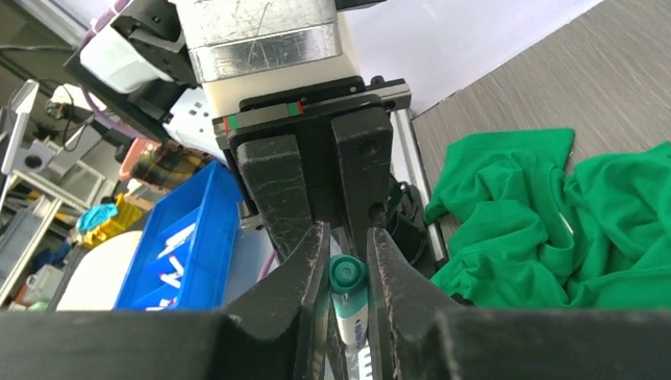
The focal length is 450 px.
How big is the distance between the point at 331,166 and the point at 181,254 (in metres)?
0.654

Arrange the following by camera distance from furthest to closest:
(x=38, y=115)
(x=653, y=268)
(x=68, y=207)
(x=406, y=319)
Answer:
(x=68, y=207) → (x=38, y=115) → (x=653, y=268) → (x=406, y=319)

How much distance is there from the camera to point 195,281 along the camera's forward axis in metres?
0.690

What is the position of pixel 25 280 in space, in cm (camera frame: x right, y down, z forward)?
(-212.9, 62.3, 318.5)

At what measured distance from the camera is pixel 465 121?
62.1 cm

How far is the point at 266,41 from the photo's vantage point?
12.0cm

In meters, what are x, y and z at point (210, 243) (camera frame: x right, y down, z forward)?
(-0.203, 0.087, 0.749)

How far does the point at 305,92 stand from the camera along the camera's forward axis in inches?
6.80

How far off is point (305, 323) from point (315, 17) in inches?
3.19

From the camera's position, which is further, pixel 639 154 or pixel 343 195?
pixel 639 154

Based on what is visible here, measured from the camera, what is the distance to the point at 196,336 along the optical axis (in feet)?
0.114

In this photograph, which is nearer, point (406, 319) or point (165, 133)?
point (406, 319)

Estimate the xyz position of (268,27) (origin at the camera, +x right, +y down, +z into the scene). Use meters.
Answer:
(-0.018, -0.043, 0.118)

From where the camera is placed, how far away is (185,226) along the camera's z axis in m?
0.880

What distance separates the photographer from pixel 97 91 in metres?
0.450

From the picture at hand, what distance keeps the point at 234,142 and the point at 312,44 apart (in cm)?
5.7

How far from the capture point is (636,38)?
50.7 centimetres

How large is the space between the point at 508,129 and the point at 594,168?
166 millimetres

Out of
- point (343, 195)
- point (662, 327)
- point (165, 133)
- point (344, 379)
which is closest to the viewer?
point (662, 327)

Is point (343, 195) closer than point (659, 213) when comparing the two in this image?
Yes

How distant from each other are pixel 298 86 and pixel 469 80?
2.008 feet

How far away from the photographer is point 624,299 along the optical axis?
32.9 cm

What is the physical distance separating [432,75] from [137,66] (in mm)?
469
